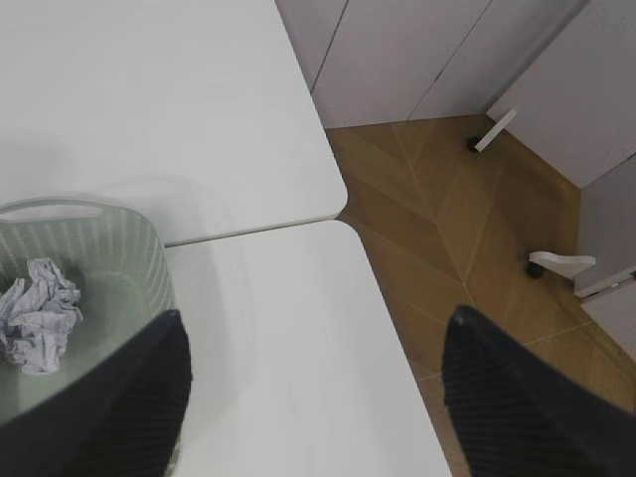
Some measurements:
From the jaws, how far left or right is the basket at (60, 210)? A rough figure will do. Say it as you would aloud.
Eighteen centimetres left
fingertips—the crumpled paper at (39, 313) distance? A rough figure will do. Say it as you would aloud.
Thirty-one centimetres
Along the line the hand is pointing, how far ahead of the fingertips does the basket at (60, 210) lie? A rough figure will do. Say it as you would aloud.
Twenty-four centimetres
